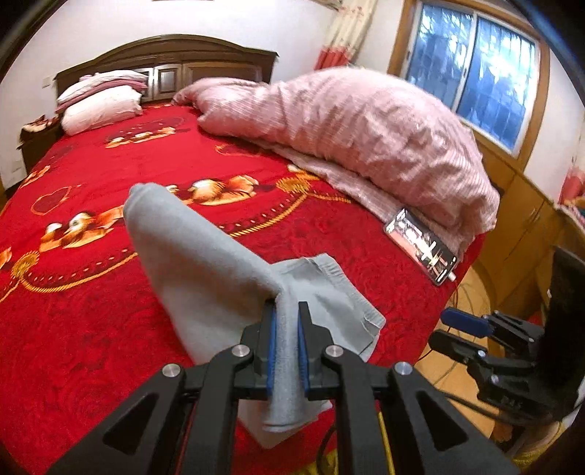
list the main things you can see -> bed, grey cloth, phone, pink quilt, pillows, headboard, window, curtains, black gripper parts
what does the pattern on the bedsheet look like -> It has gold and orange flowers with curling dotted lines on a red background.
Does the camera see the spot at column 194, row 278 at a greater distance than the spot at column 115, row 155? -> nope
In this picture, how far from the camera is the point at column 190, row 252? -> 13.3 cm
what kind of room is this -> a bedroom
